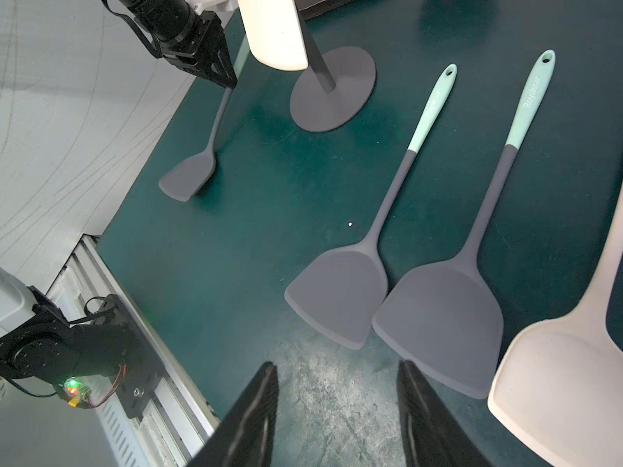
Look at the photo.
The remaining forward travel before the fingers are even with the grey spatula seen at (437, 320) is 9.9 cm.
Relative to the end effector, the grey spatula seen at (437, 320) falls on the right.
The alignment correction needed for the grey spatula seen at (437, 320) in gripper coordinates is 8.4 cm to the right and 7.1 cm down.
